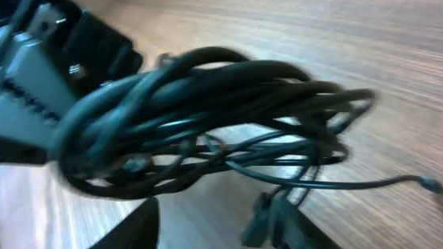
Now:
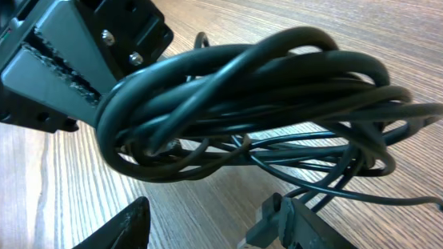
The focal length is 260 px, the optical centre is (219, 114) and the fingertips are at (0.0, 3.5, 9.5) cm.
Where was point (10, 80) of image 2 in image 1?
out of view
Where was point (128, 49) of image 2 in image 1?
[99, 78]
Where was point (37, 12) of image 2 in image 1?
[7, 58]
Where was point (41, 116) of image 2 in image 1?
[28, 152]
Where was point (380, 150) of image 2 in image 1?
[329, 139]
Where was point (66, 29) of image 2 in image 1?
[34, 70]
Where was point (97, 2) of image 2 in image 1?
[64, 41]
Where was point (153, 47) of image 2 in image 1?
[124, 73]
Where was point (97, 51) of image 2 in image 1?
[66, 86]
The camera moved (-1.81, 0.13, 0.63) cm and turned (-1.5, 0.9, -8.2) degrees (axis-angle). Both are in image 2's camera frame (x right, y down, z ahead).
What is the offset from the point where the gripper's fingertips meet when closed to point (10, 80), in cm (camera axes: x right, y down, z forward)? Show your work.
In image 1: out of view, so can't triangulate
Estimated depth ≈ 11.0 cm
Right of the camera = (x − centre x) × depth / focal length = (10 − 219) × 11.0 / 260 = -8.8 cm
Down from the camera = (y − centre y) × depth / focal length = (80 − 114) × 11.0 / 260 = -1.4 cm
From the fingertips = (right, down, depth) − fingertips = (-8.8, -1.4, 11.0) − (0.0, 3.5, 9.5) = (-8.8, -4.9, 1.5) cm
Is that point where the fingertips would close? no
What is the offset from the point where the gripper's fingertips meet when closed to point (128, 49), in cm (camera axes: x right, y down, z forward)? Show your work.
In image 1: (99, 78)
Lens distortion: small
Without the rotation = (99, 78) rotated by (1.5, -0.9, 8.2) degrees = (100, 53)
Disparity in x = 100 − 128 = -28 px
Pixels from centre = 100 − 219 = -119 px
Depth = (focal length × move right − pixels from centre × move ahead) / disparity = (260 × (-1.81) − (-119) × 0.63) / (-28) = (-470.6 − (-74.97)) / (-28) = -395.63 / (-28) = 14.1 cm
Right of the camera = (x − centre x) × depth / focal length = (128 − 219) × 14.1 / 260 = -4.9 cm
Down from the camera = (y − centre y) × depth / focal length = (49 − 114) × 14.1 / 260 = -3.5 cm
From the fingertips = (right, down, depth) − fingertips = (-4.9, -3.5, 14.1) − (0.0, 3.5, 9.5) = (-4.9, -7.0, 4.6) cm
Is that point where the fingertips would close? no
